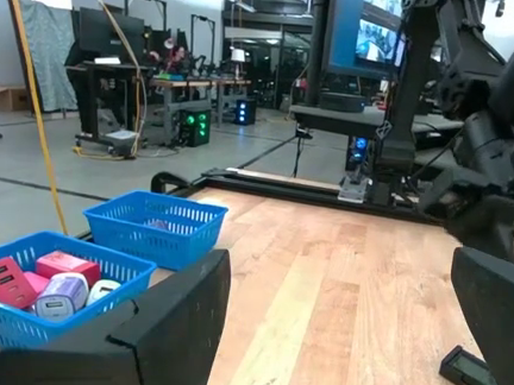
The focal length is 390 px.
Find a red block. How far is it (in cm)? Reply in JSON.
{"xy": [56, 263], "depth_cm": 36.7}
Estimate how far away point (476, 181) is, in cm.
30.5
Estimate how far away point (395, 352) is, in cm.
37.4
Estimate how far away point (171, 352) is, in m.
0.070
